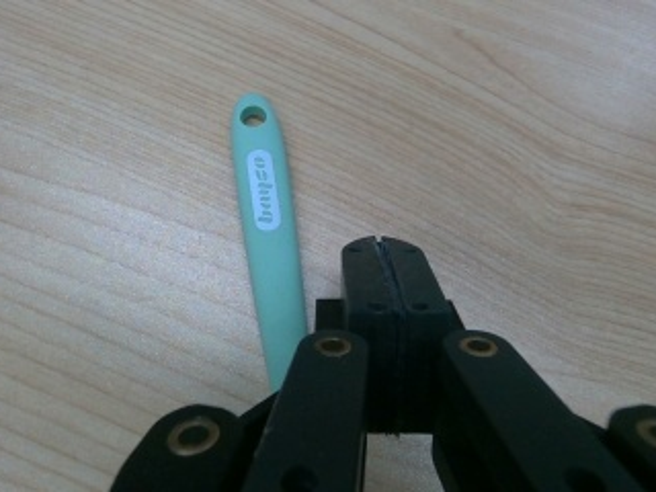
1. What's the z-distance of the mint-green handle at 271,236 from the camera (centimeters)? A rough figure will do.
Somewhere near 12 cm.
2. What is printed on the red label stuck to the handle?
The label is white, not red.
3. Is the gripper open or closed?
Closed.
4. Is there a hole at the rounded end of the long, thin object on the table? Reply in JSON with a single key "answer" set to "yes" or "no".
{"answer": "yes"}
5. Could you work out the distance between the mint-green handle at 271,236 and the point at 482,212 (centimeters)? A rough figure will do.
Looks like 6 cm.
6. What depth does the camera see the point at 482,212 at (centimeters)? A rough figure will do.
The point at 482,212 sits about 13 cm away.
